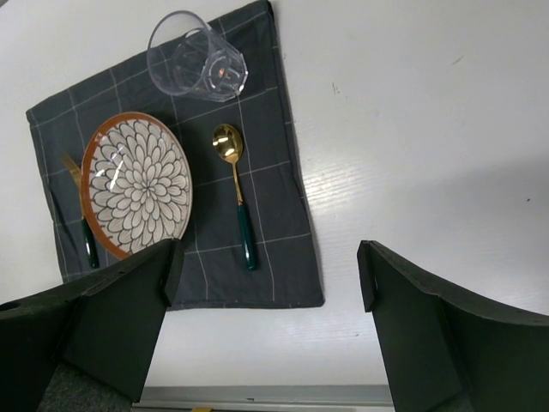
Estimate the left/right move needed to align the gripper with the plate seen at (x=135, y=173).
left: 0.208 m
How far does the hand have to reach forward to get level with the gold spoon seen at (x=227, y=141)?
0.243 m
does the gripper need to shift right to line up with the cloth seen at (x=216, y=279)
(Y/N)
N
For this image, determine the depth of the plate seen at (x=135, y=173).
0.487 m
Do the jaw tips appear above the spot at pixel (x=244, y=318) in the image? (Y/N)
Y
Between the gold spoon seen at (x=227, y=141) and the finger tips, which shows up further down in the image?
the finger tips
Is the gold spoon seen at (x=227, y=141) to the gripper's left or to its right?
left
